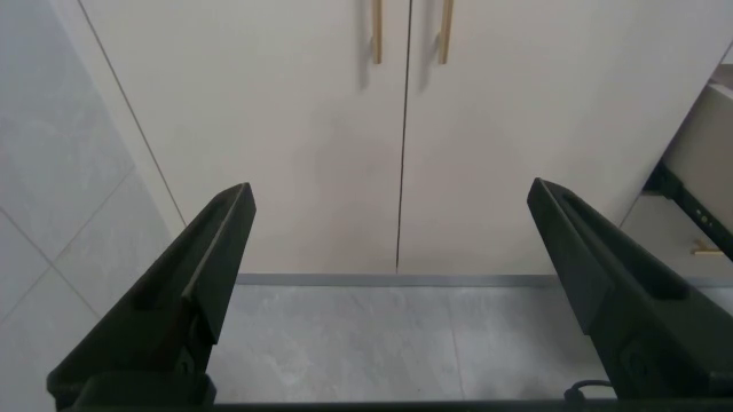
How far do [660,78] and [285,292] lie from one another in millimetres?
832

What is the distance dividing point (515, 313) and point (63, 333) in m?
0.845

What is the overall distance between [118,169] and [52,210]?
5.34 inches

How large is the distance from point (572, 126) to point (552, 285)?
0.494 meters

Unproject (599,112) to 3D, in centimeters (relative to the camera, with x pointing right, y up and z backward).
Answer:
(35.1, 14.2, -55.3)

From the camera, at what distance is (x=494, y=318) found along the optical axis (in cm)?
86.6

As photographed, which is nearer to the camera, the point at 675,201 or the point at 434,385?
the point at 675,201

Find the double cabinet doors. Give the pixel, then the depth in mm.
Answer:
(400, 115), 559 mm

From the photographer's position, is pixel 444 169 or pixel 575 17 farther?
pixel 444 169

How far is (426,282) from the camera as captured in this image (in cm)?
92.9

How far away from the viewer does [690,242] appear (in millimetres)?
756

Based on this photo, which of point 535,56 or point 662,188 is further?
point 662,188

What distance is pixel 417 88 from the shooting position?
1.742 feet

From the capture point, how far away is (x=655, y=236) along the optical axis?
29.19 inches

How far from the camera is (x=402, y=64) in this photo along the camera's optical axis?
1.663 ft

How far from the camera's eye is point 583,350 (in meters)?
0.810

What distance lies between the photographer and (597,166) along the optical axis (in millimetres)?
620

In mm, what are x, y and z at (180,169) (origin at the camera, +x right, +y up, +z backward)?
(-307, 64, -621)
